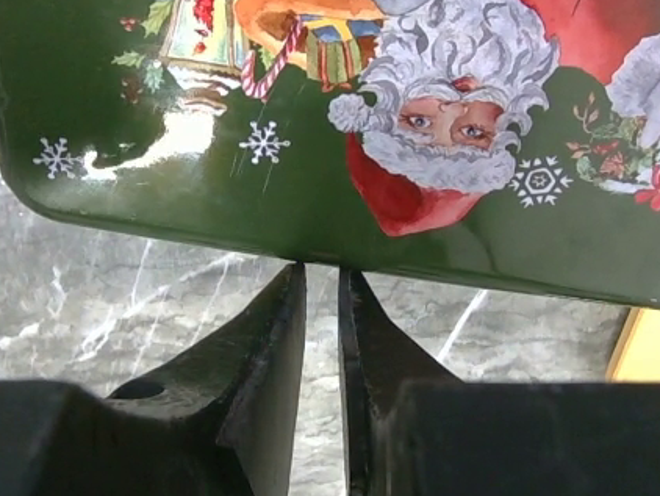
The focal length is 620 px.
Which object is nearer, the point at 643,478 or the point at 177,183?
the point at 643,478

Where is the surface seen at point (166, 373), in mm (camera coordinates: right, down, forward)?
(-23, 17, 87)

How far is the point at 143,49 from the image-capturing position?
0.107m

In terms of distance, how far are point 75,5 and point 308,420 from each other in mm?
168

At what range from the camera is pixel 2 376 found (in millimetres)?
221

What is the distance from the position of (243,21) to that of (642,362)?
0.598 ft

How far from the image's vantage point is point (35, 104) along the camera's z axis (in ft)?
0.368

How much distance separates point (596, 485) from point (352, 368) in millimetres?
57

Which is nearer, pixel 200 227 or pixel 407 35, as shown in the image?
pixel 407 35

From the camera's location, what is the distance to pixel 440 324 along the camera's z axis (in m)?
0.210

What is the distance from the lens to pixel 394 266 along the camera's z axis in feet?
0.421

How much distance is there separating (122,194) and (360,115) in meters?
0.049

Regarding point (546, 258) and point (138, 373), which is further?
point (138, 373)

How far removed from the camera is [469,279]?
0.423ft

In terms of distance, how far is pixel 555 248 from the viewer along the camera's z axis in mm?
125

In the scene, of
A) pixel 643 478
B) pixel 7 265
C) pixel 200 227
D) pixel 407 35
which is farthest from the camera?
pixel 7 265

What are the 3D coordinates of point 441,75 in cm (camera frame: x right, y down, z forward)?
(2.0, -3.1, 10.8)

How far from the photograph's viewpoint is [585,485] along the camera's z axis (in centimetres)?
3.1

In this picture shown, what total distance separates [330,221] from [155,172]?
0.035 metres

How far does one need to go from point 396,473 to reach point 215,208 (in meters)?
0.089

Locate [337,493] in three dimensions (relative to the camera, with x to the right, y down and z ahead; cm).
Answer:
(0.3, 9.6, 24.8)

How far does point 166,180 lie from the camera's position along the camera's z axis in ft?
0.391

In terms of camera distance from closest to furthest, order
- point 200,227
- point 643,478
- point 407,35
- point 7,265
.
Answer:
point 643,478, point 407,35, point 200,227, point 7,265
